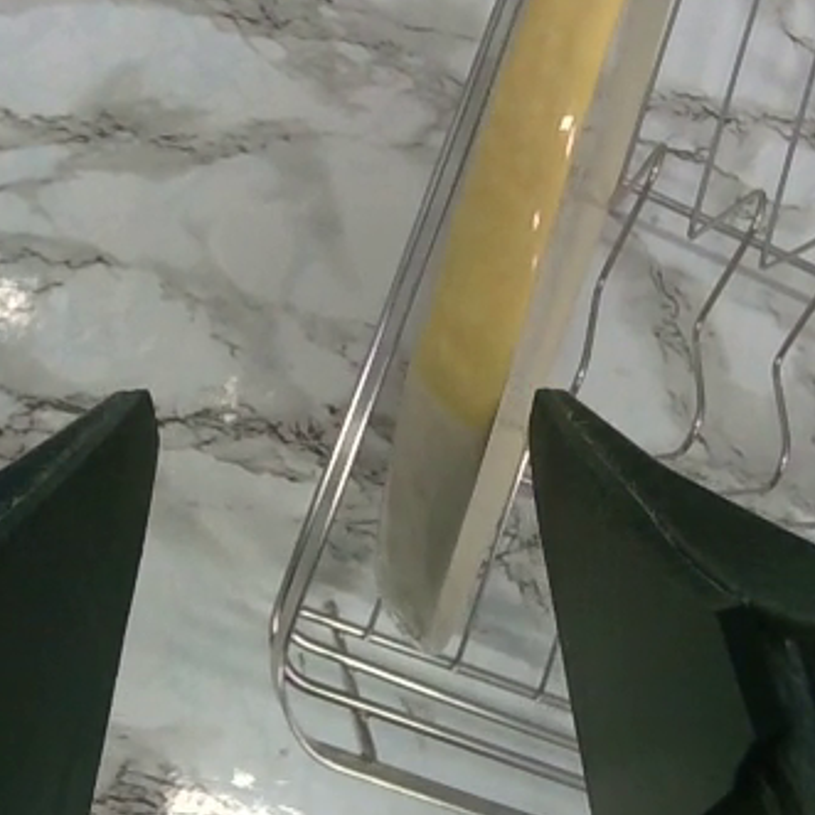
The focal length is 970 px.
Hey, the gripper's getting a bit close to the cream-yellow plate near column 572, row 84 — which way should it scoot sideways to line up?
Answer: Right.
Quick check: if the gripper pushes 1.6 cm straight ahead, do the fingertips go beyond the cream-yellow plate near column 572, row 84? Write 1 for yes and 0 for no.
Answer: 0
